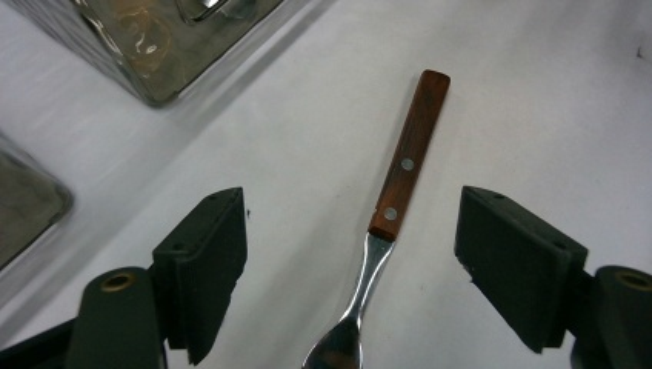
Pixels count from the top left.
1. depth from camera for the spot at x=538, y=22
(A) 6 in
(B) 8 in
(B)
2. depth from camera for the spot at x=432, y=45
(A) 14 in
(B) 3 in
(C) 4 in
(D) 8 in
(D)
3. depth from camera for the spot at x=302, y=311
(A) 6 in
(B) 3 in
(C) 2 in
(A)
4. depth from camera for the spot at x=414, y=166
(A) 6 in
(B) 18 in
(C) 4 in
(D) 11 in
(A)
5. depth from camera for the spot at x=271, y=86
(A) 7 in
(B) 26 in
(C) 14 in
(A)
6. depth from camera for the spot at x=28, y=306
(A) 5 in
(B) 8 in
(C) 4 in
(A)
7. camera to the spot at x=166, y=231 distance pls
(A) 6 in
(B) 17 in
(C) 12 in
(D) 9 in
(A)
